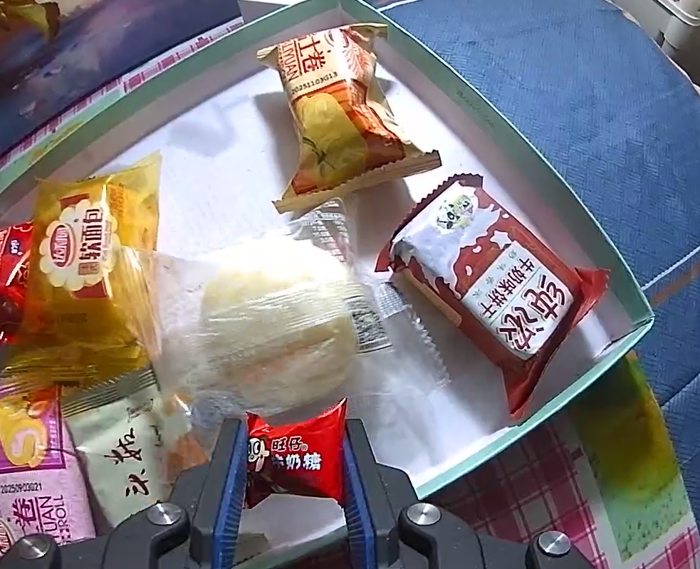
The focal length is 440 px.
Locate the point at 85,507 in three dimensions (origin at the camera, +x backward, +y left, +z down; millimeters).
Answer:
(-133, 102, 88)

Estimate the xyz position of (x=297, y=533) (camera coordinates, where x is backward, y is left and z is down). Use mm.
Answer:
(-144, 17, 93)

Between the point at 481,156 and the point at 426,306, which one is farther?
the point at 481,156

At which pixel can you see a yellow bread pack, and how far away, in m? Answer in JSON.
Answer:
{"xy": [95, 263], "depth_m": 0.148}

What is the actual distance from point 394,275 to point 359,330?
48 mm

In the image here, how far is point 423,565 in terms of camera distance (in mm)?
68

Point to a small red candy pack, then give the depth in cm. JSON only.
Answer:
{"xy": [294, 459], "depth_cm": 10.6}

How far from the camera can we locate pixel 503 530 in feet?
0.46

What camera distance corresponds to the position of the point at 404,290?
0.566ft

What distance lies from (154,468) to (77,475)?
3.8cm

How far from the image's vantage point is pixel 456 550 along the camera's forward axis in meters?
0.07

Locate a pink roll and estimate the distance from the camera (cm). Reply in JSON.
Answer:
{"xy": [28, 470], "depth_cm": 12.6}

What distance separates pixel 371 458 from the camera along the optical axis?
0.10 metres

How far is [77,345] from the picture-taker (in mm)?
146

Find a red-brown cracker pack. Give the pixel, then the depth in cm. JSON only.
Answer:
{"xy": [490, 299], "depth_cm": 14.4}

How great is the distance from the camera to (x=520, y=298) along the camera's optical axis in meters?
0.14

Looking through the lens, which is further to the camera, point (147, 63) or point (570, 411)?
point (147, 63)

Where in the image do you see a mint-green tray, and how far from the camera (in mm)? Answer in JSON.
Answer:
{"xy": [461, 85], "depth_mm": 178}

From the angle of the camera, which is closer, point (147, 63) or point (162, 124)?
point (162, 124)

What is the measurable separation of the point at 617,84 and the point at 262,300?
0.783 feet

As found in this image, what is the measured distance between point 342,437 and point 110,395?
0.10 m

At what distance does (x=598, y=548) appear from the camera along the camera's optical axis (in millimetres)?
131

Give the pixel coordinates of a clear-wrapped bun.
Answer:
[270,335]
